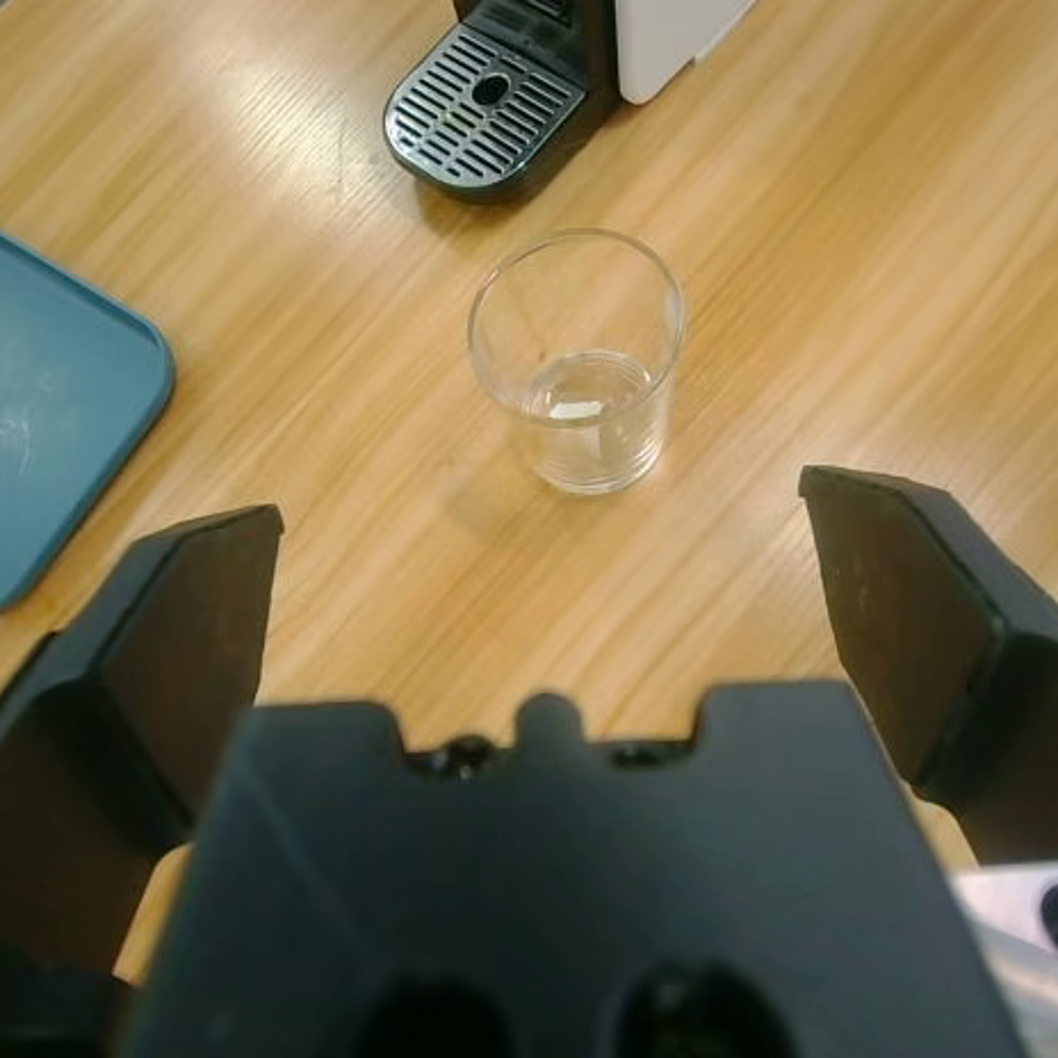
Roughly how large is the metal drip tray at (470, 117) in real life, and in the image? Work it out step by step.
Actual size ≈ 7.6 cm
Edge pixels: (422, 175), (521, 57)
Apparent size = √((521 - 422)² + (175 - 57)²) = 154 px
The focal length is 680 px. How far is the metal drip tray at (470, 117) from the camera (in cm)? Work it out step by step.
Distance = focal length · actual size / apparent size = 680 · 7.6 / 154 = 33.6 cm
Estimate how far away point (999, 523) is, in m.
0.268
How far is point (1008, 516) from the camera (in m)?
0.268
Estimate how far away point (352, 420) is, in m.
0.321
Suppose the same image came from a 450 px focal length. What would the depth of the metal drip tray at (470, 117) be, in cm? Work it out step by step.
Distance = focal length · actual size / apparent size = 450 · 7.6 / 154 = 22.2 cm
